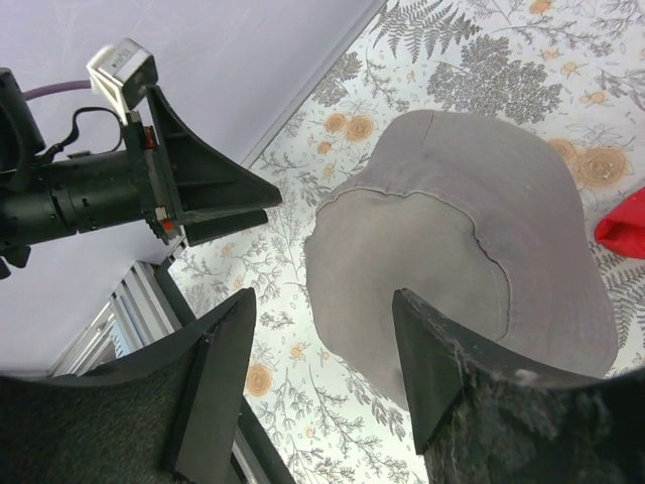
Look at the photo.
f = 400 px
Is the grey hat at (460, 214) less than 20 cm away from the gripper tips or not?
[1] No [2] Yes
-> [2]
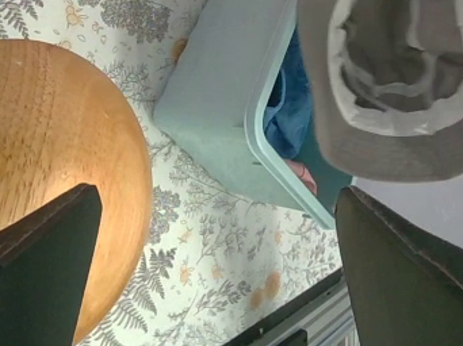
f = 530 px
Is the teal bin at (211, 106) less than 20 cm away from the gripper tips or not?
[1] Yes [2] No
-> [2]
